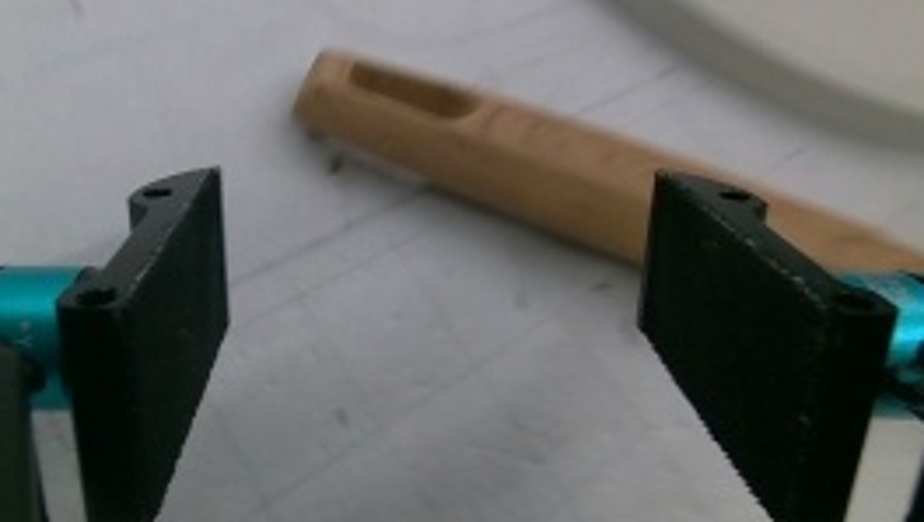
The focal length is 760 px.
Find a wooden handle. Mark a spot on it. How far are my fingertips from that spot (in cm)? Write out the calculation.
Where the fingertips would meet: at (429, 243), depth: about 11.4 cm
Wooden handle: at (551, 169), depth: about 13.0 cm
Ahead = object depth - fingertip depth = 13.0 - 11.4 = 1.6 cm
Right of the fingertips: about 2.2 cm
Down from the fingertips: about -1.1 cm
Distance = sqrt(ahead^2 + right^2 + down^2) = sqrt(1.6^2 + 2.2^2 + (-1.1)^2) = 2.9 cm
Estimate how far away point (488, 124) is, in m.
0.131
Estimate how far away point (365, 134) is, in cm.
13.3
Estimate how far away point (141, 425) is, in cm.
6.7
